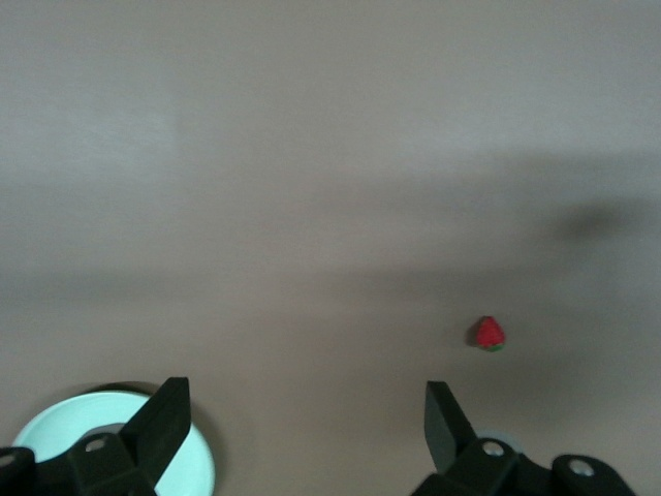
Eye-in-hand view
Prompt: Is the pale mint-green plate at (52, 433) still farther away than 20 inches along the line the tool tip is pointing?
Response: No.

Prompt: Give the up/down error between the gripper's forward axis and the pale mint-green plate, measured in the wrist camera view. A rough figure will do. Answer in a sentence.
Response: Relative to where the jaws point in the wrist view, the pale mint-green plate is 6 inches down.

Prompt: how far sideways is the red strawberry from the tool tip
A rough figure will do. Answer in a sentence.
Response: The lateral move that lines the hand up with the red strawberry is 7 inches right.

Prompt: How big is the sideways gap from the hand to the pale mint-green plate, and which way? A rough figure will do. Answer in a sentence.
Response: With respect to the gripper tips, the lateral displacement of the pale mint-green plate is 11 inches left.

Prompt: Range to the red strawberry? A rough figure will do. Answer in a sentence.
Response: The distance from the camera to the red strawberry is 17 inches.

